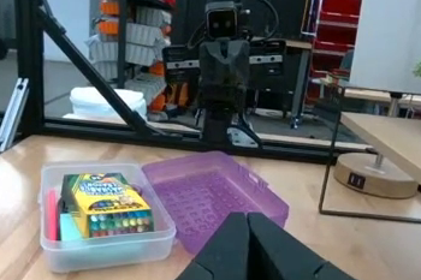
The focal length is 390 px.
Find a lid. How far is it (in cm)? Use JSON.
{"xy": [217, 197], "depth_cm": 54.9}
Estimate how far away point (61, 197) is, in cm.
45.4
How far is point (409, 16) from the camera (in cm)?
53.4
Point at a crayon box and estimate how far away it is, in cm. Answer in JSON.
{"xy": [105, 206], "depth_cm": 40.4}
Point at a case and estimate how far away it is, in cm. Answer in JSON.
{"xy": [110, 244], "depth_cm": 36.9}
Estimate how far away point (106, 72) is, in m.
2.626
